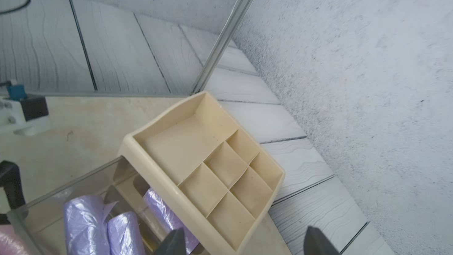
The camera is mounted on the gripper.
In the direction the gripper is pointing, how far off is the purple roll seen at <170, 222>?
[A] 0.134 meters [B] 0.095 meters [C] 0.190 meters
[A] 0.134 meters
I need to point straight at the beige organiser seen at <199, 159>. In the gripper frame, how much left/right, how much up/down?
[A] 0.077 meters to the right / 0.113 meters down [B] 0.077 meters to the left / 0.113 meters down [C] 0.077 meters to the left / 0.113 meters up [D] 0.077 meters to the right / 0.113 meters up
[B] 0.077 meters to the left / 0.113 meters down
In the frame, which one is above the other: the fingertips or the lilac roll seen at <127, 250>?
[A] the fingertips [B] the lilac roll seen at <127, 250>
[A] the fingertips
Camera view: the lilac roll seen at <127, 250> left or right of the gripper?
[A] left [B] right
[A] left
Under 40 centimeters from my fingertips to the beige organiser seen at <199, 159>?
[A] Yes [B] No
[A] Yes
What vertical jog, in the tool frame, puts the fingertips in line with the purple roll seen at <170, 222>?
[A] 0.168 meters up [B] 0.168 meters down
[B] 0.168 meters down
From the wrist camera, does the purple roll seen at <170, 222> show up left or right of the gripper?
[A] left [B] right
[A] left
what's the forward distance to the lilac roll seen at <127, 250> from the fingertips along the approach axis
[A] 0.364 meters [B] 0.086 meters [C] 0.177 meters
[B] 0.086 meters
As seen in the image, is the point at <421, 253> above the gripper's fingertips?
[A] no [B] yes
[A] no
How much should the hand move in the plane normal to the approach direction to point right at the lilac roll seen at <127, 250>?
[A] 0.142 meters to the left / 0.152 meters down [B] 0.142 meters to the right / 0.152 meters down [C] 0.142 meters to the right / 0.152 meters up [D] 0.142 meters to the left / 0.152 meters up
[A] 0.142 meters to the left / 0.152 meters down
